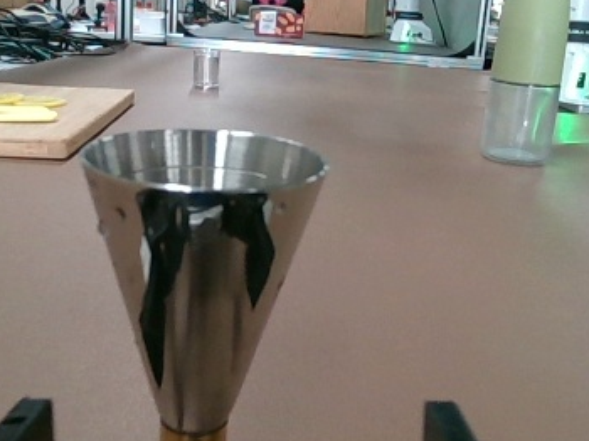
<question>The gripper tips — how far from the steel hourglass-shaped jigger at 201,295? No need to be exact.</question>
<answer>The Euclidean distance from the gripper fingertips to the steel hourglass-shaped jigger at 201,295 is 5 cm.</answer>
